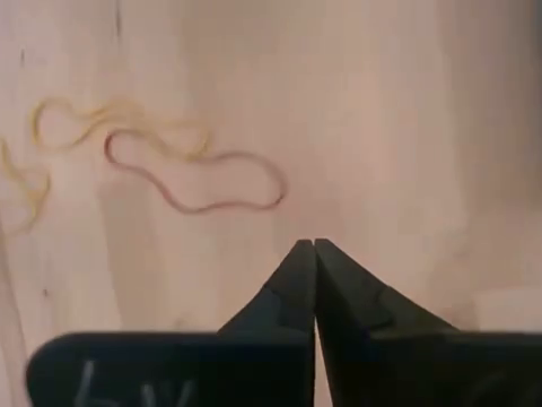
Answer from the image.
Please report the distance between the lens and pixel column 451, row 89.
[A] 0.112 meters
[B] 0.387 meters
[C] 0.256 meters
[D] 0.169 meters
C
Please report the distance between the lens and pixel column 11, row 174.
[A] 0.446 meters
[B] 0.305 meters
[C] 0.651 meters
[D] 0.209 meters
B
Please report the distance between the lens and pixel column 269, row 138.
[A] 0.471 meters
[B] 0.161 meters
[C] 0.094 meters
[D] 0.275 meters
D
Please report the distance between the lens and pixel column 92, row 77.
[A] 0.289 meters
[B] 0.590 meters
A
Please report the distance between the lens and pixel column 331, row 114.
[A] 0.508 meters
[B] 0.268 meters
B
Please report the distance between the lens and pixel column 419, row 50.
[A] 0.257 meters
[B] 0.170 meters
A
